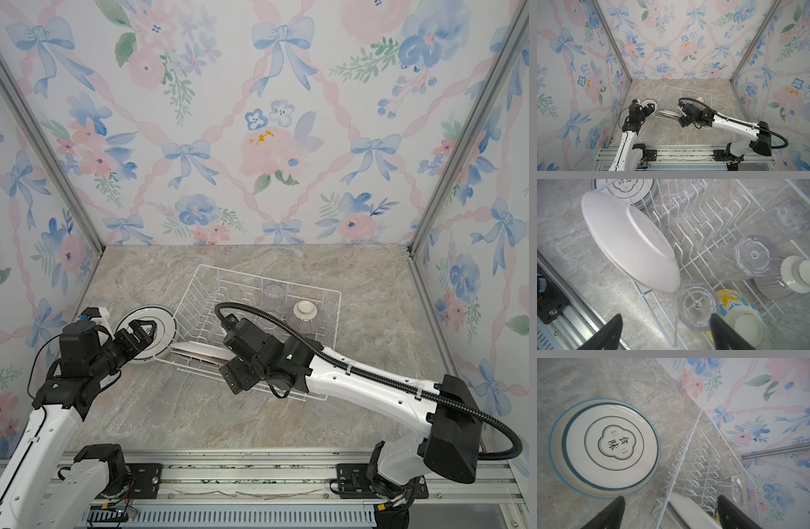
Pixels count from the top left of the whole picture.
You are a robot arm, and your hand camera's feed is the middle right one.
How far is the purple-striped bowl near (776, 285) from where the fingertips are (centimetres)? approx 24.7 cm
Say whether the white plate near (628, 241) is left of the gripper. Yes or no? yes
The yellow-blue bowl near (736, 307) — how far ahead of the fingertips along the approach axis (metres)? 0.064 m from the fingertips.
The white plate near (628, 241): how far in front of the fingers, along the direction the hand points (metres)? I'd say 0.047 m.
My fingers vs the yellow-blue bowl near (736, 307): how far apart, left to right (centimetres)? Should be 13.5 cm right.
